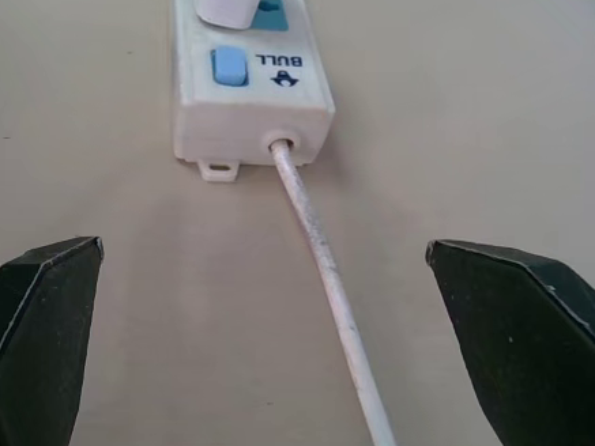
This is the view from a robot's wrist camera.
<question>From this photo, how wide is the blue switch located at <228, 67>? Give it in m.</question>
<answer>0.012 metres.</answer>
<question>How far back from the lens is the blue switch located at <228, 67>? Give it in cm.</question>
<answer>19.0 centimetres.</answer>
